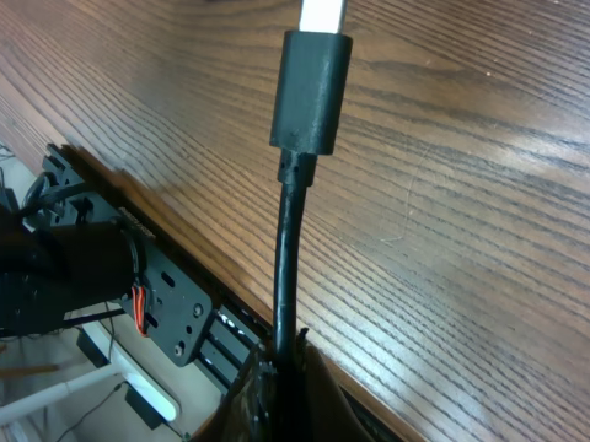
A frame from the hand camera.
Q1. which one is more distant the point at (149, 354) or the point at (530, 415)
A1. the point at (149, 354)

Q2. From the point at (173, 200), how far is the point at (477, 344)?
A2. 0.246 m

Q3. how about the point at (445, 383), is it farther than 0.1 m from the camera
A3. yes

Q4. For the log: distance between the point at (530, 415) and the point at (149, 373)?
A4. 1.799 m

